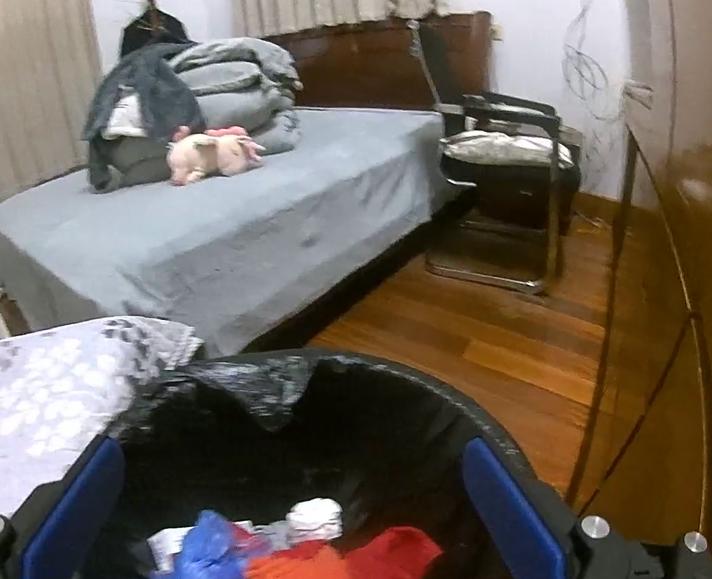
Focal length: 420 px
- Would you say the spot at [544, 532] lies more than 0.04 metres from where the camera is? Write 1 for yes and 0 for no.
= 1
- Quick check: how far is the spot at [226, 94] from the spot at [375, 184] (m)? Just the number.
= 0.624
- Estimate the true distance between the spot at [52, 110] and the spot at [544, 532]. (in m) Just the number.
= 2.991
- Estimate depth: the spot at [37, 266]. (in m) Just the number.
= 0.928
